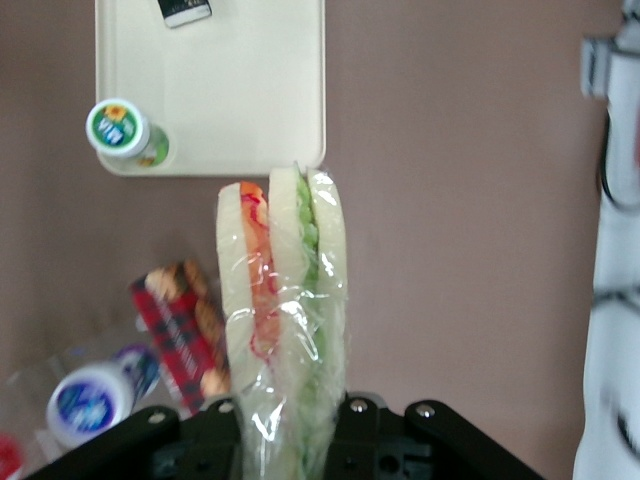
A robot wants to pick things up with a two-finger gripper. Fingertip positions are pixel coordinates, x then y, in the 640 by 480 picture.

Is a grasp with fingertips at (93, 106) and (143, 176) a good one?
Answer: Yes

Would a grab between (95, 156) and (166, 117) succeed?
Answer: Yes

